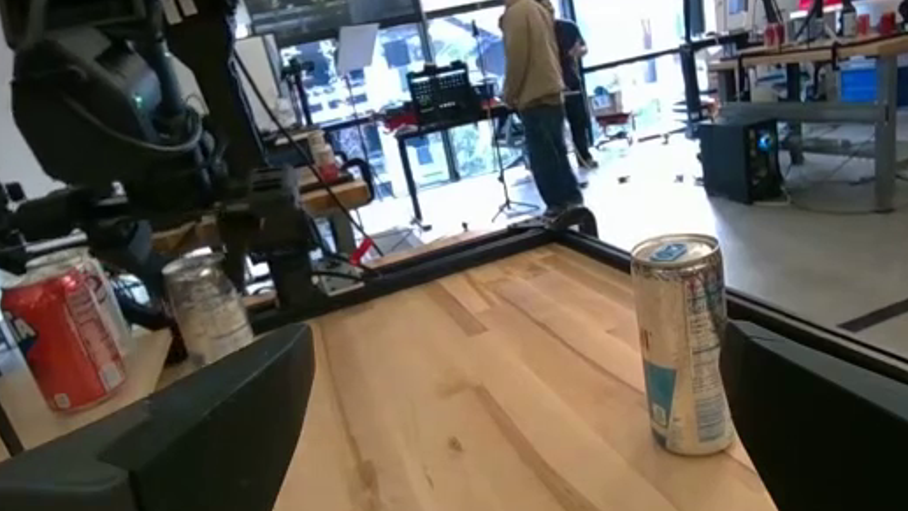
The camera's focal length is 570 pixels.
- wondering how long the red can at (48,304) is
No need to be exact.
- 126 mm
- distance camera the silver can at (677,260)
No need to be exact.
- 325 mm
